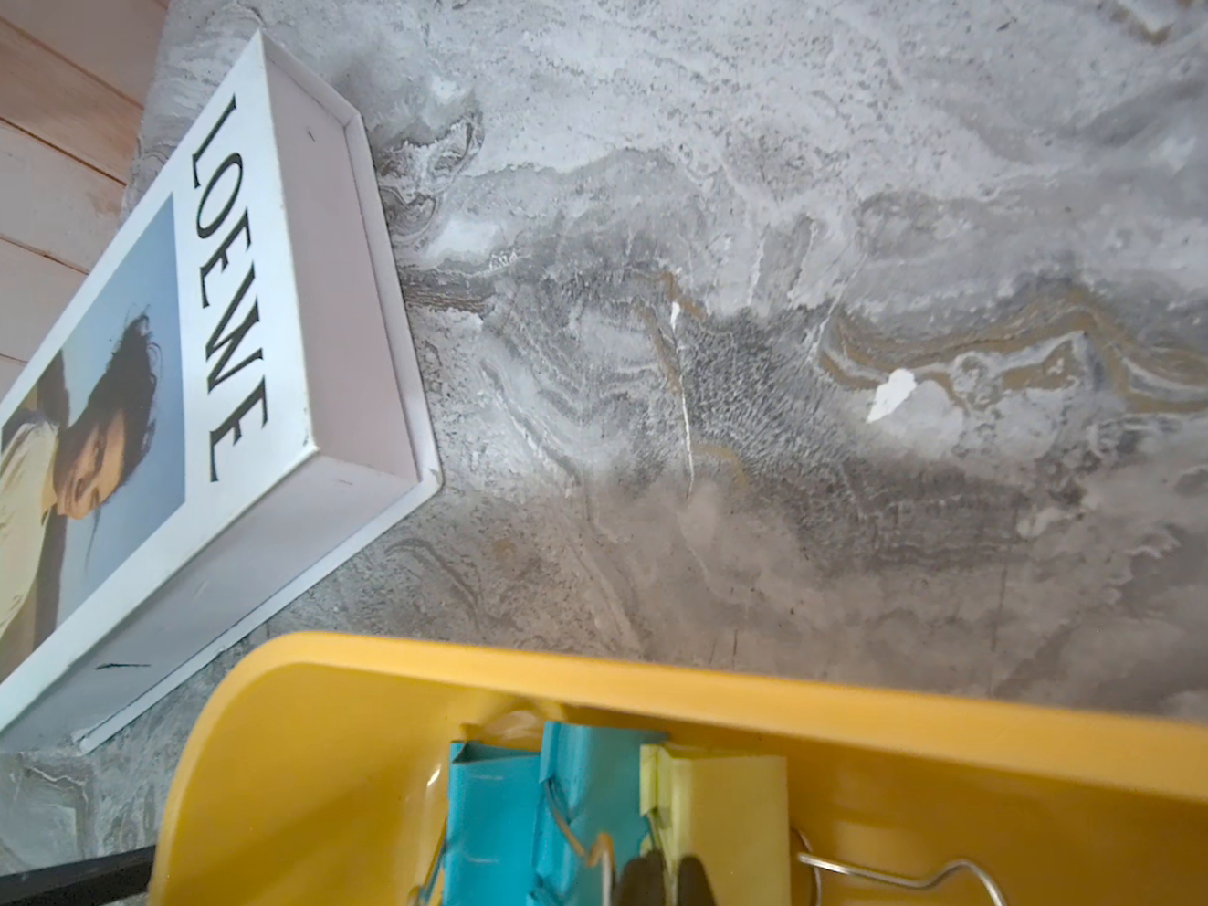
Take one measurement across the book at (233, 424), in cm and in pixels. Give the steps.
True size ≈ 27.7 cm
Edges: (7, 751), (381, 210)
Apparent size = √((381 - 7)² + (751 - 210)²) = 658 px
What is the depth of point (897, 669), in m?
0.127
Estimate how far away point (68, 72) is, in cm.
41.6
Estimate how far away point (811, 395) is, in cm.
14.4
